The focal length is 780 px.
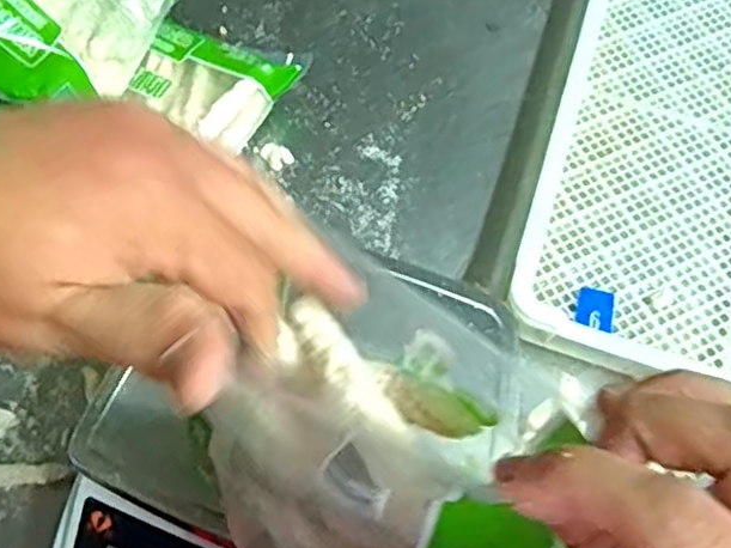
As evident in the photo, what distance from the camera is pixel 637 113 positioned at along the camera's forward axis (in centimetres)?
80.8

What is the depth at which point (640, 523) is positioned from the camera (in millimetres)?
194

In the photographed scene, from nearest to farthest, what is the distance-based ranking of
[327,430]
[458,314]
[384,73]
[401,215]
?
[327,430]
[458,314]
[401,215]
[384,73]

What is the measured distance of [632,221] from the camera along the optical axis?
752 millimetres

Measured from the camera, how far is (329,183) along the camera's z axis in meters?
0.759

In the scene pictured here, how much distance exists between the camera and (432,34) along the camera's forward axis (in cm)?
85.8

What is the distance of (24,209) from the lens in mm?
205

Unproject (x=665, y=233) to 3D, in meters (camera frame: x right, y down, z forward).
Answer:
(0.281, -0.039, 0.751)

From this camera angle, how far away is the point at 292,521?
13.27 inches

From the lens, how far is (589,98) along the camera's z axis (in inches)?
31.84

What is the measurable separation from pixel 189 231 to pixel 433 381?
4.42 inches

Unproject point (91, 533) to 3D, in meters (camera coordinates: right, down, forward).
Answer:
(-0.191, 0.179, 0.531)

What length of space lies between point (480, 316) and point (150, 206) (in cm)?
39.3

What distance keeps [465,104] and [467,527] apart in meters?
0.606

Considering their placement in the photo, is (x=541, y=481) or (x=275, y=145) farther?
(x=275, y=145)

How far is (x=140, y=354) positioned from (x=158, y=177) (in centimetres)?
5.2

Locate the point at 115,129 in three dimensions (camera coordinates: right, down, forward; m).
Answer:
(-0.073, -0.042, 0.221)

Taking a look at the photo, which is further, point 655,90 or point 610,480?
point 655,90

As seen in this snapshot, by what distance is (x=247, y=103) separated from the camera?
2.395ft

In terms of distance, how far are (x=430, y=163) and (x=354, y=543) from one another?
20.13 inches

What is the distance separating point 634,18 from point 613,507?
0.785 m

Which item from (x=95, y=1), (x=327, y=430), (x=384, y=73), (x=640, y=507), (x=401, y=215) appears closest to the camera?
(x=640, y=507)

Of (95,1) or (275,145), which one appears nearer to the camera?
(95,1)
